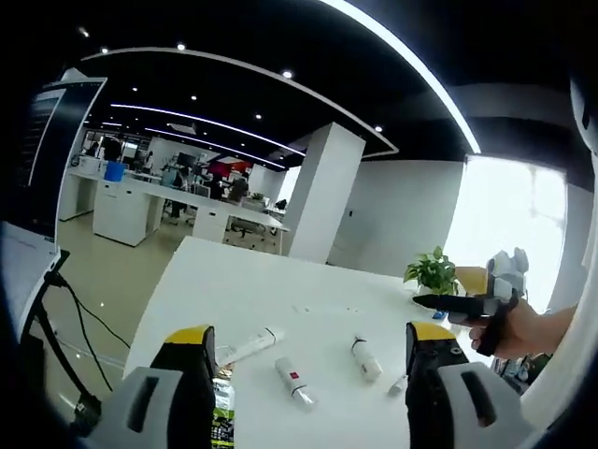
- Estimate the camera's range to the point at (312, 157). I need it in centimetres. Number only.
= 299.3
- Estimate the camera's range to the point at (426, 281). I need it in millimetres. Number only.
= 1007
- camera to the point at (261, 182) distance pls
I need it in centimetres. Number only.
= 530.2
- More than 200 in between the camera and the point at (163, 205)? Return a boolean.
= false
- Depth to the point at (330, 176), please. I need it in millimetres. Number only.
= 2883
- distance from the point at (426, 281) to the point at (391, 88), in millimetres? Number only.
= 2160
